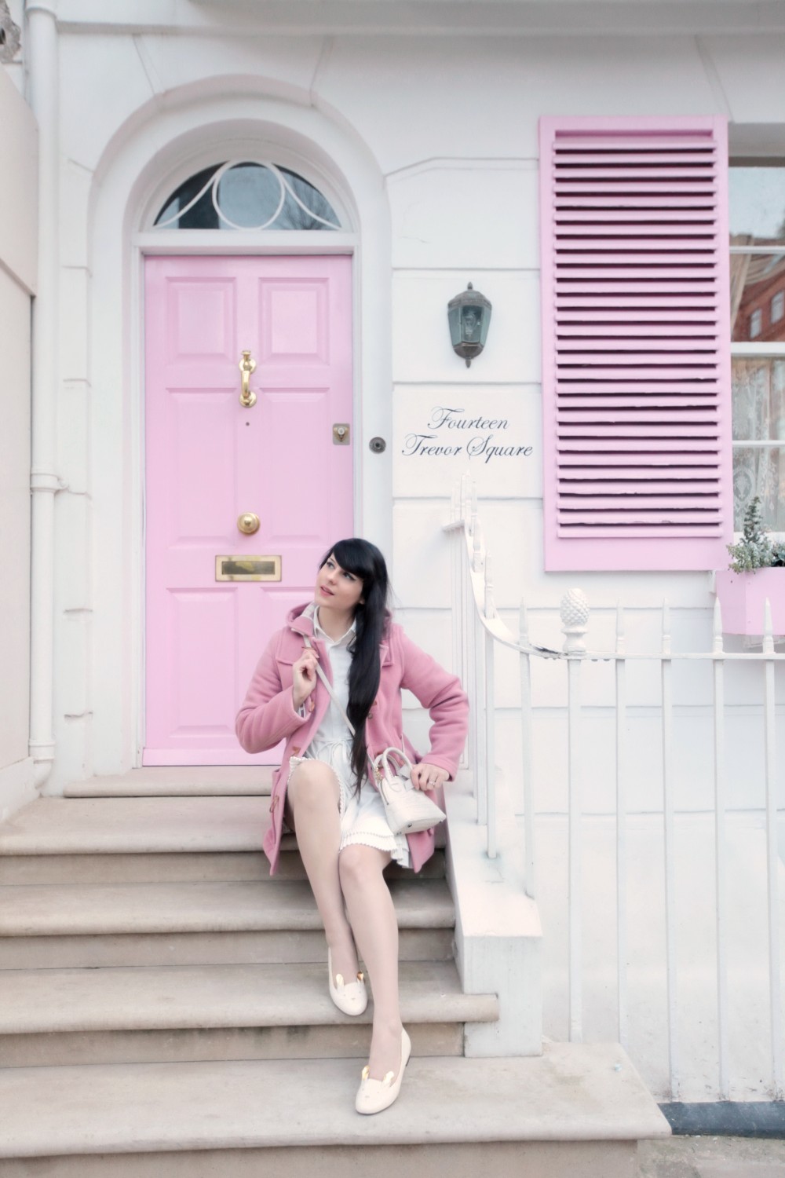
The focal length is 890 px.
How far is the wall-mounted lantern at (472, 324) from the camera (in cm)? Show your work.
Edge pixels: (469, 282), (469, 367)
Actual size: about 33.0 cm
Size in pixels = 367 - 282 = 85 px
Distance = focal length * actual size / size in pixels = 890 * 33.0 / 85 = 345.5 cm
